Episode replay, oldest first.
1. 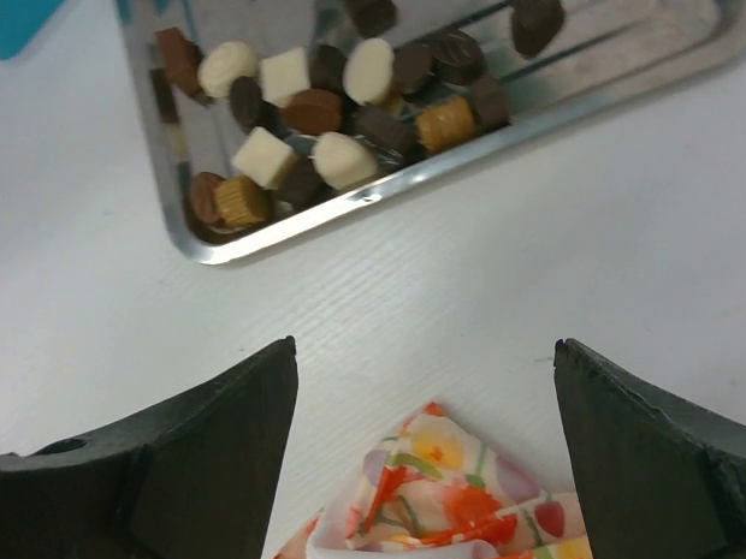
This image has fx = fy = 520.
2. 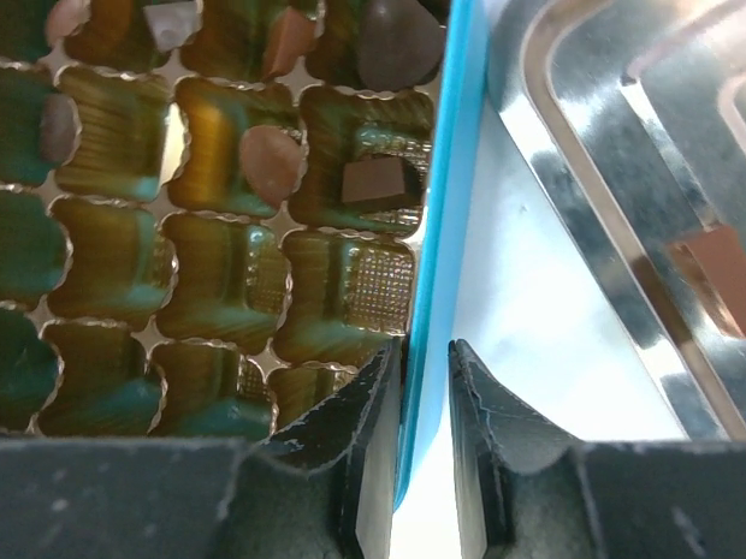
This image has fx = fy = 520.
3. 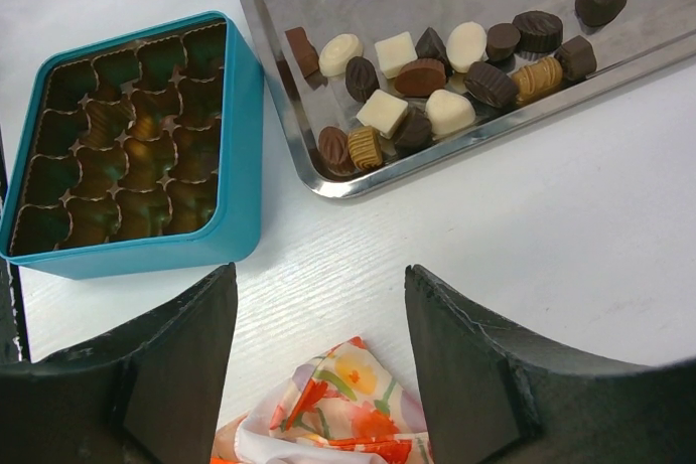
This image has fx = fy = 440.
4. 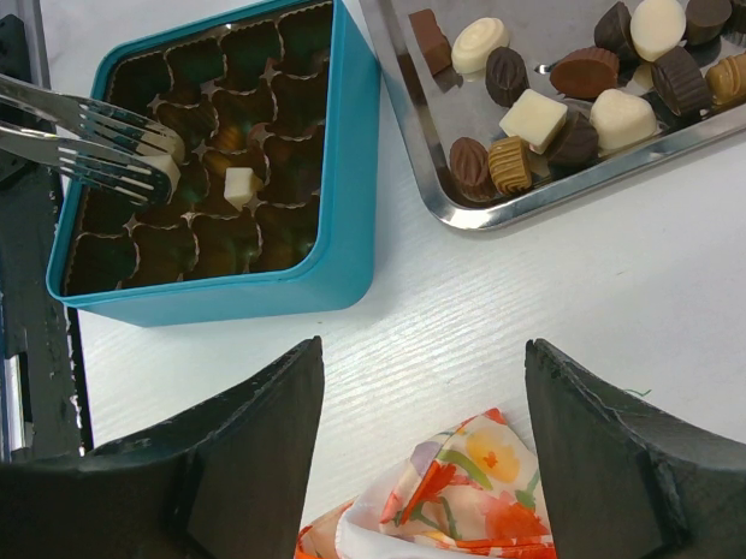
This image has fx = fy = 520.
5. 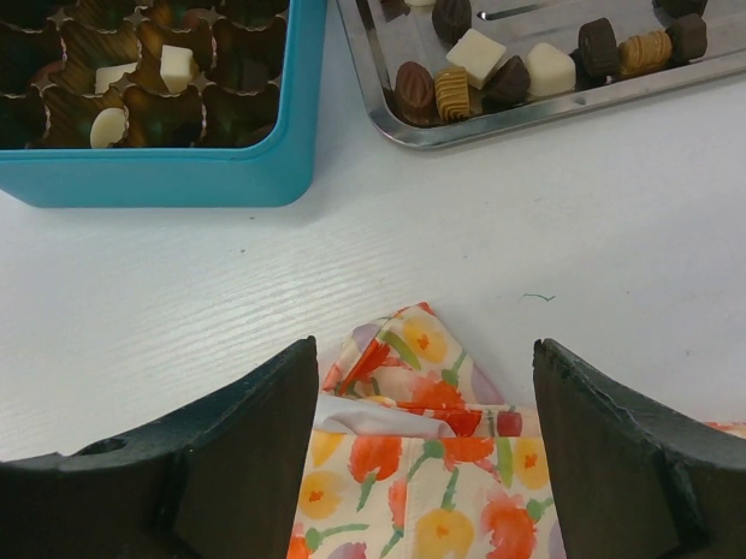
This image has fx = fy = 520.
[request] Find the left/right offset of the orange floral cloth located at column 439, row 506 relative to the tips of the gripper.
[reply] 0.6 cm to the right
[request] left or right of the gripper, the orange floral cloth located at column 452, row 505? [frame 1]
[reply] right
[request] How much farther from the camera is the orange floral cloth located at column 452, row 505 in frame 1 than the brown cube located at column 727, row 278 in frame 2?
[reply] 8.5 cm
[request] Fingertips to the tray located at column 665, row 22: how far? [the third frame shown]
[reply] 30.8 cm
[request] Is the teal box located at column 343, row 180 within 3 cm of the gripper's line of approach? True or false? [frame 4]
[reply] false
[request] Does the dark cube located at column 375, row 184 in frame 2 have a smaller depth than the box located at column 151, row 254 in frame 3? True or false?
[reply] true
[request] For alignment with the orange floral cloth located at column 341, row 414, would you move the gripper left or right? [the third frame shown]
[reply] right
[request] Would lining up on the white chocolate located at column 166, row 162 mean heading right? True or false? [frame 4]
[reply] false
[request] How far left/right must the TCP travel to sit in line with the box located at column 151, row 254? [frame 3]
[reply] 11.5 cm to the left
